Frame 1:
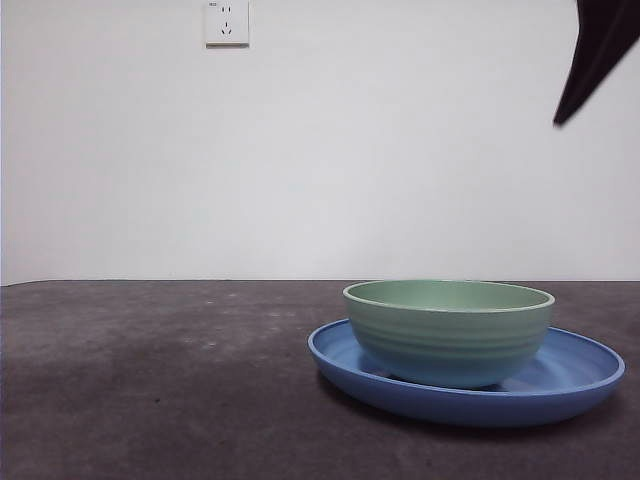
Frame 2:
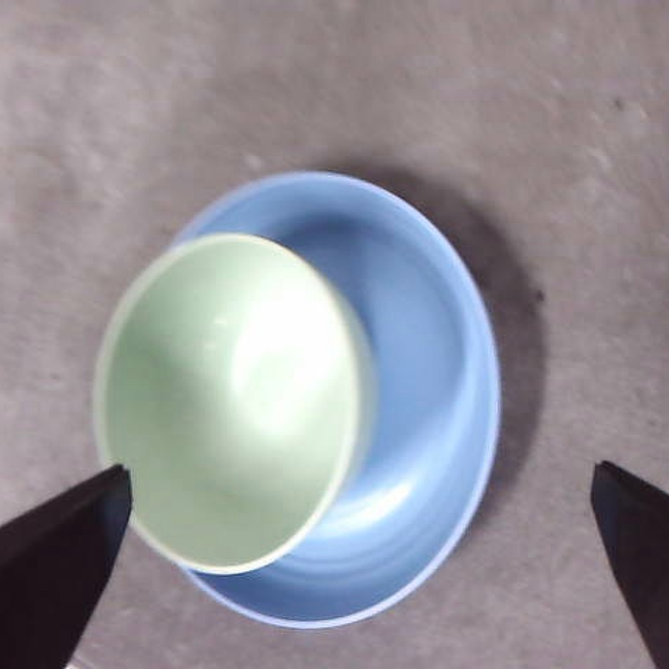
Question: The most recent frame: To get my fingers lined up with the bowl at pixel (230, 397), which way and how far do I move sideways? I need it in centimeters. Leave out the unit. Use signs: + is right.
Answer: -7

